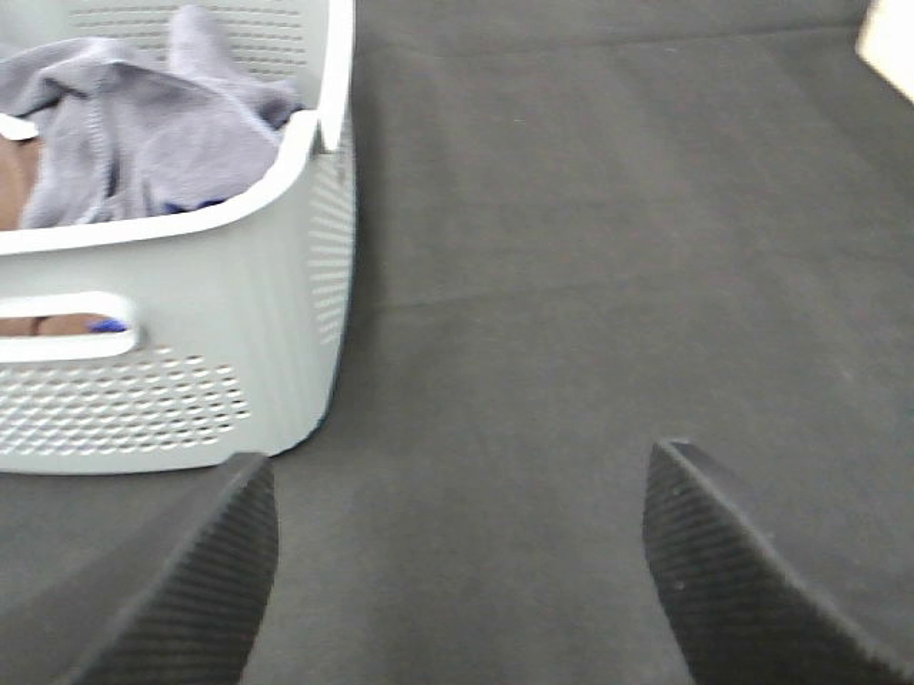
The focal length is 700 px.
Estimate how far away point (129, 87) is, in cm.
43.0
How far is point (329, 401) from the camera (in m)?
0.423
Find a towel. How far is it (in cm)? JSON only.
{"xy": [143, 130], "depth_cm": 43.5}
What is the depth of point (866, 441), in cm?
41.3
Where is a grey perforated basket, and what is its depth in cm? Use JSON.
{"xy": [213, 328], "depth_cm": 29.6}
